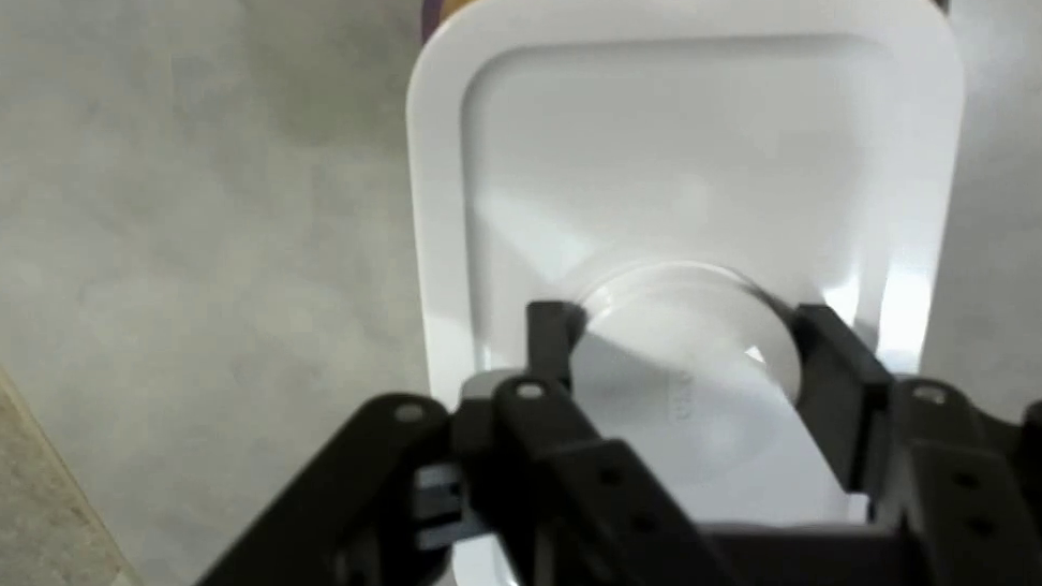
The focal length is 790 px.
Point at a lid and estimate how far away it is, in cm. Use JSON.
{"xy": [671, 140], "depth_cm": 16.0}
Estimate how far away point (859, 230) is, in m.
0.169
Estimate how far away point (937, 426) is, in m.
0.114
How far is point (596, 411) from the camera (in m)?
0.170
